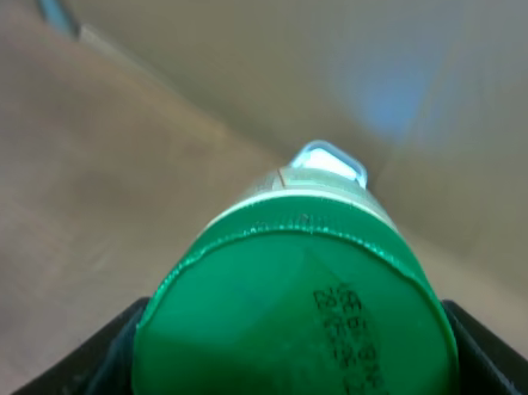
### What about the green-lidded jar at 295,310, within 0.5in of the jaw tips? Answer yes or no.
no

